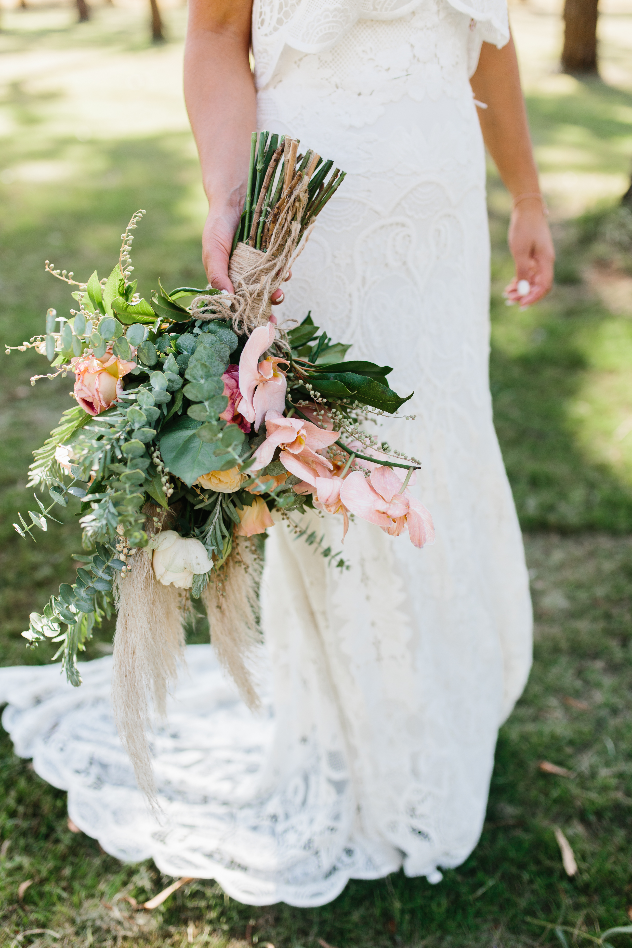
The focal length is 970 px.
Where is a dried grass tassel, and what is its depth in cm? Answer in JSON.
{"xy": [144, 660], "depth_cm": 109.1}
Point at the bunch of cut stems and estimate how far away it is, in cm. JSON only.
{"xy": [280, 187], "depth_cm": 111.6}
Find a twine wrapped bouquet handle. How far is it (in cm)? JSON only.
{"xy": [270, 234], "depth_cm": 114.1}
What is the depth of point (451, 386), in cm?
144.6
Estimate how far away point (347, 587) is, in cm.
146.4
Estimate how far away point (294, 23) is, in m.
1.242
